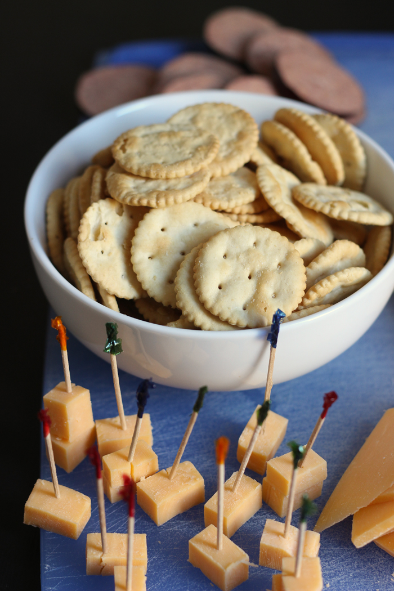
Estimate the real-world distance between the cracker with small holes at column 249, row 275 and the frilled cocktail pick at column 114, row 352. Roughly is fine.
7 centimeters
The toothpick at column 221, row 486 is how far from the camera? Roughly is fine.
32 centimeters
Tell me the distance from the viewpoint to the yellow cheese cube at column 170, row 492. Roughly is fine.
35 centimeters
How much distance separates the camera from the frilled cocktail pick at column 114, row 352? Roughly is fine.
35 centimeters
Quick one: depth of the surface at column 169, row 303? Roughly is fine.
38 centimeters
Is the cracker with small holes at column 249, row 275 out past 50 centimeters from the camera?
no
